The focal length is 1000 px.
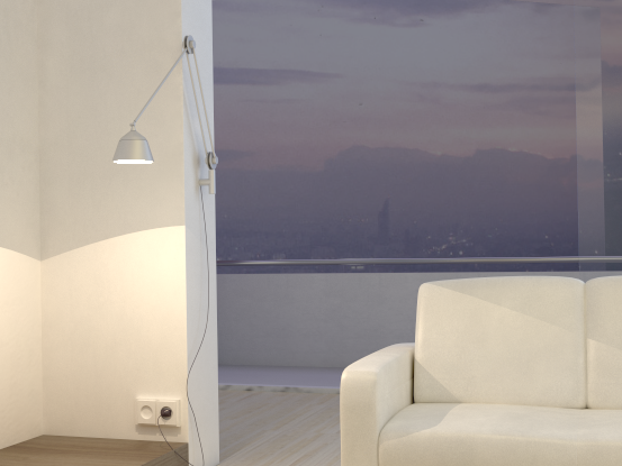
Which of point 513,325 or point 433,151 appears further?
point 433,151

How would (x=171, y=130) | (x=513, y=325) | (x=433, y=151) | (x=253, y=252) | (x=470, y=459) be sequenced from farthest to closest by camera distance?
(x=433, y=151) → (x=253, y=252) → (x=171, y=130) → (x=513, y=325) → (x=470, y=459)

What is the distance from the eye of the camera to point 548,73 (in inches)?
502

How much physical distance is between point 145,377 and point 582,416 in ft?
5.92

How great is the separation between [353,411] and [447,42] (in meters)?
9.35

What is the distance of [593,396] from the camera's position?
3.75m

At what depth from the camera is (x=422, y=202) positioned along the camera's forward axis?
472 inches

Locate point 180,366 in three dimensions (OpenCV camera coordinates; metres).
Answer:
(-0.56, 0.57, 4.22)

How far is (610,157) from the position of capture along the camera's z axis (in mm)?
6245

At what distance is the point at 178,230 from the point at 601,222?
3100 mm

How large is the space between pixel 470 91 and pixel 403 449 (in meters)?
9.40

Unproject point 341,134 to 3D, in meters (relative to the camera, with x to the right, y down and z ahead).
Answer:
(0.35, -1.14, 11.59)

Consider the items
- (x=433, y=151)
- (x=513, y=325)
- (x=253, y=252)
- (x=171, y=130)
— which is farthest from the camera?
(x=433, y=151)

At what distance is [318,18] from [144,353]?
25.8ft

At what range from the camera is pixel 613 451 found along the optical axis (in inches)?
125

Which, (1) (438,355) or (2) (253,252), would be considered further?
(2) (253,252)

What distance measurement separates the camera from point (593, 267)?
6265mm

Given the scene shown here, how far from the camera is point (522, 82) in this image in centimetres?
1260

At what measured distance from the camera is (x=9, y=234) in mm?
4182

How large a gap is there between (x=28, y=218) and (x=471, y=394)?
203 cm

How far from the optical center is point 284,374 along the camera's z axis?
293 inches

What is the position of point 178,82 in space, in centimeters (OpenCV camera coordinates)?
(-57, -64, 423)

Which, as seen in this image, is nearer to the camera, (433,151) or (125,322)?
(125,322)
